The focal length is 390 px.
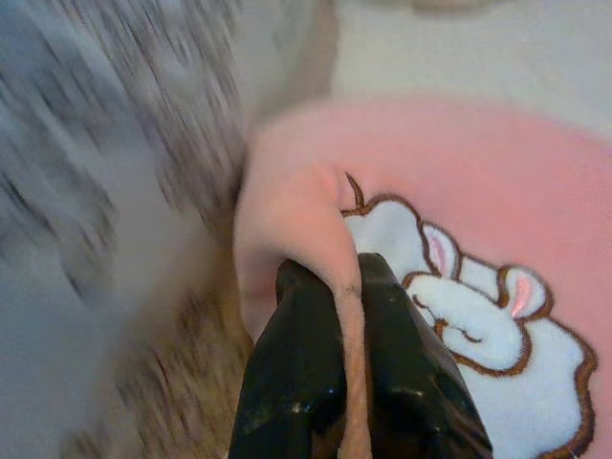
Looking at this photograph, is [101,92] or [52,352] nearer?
[52,352]

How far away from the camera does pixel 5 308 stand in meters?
0.12

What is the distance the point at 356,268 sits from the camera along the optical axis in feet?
0.25

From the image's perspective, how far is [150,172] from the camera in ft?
0.64

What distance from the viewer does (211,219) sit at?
0.25m

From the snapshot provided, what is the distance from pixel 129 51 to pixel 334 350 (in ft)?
0.65

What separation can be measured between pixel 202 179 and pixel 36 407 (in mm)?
151

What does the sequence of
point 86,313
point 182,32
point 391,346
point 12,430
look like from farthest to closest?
point 182,32 → point 86,313 → point 12,430 → point 391,346

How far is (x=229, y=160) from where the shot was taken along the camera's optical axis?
285 millimetres

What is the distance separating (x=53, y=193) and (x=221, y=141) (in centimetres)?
14.9

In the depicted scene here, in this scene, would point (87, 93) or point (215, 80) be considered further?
point (215, 80)

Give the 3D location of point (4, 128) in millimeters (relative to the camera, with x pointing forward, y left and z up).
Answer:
(127, 101, 34)

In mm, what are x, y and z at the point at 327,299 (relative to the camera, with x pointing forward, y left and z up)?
(70, -3, -12)

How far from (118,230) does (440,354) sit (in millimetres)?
149

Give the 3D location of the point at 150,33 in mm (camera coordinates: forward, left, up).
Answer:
(215, 90, 111)

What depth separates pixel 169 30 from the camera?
0.23 meters

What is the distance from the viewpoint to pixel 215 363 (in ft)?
0.77

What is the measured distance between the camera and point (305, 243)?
0.264ft

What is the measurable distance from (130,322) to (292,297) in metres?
0.13

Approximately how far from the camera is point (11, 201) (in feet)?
0.41

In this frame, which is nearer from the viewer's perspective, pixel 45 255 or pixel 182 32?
pixel 45 255

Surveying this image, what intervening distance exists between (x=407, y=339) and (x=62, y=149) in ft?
0.48

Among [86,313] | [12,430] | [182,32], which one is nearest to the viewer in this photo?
[12,430]
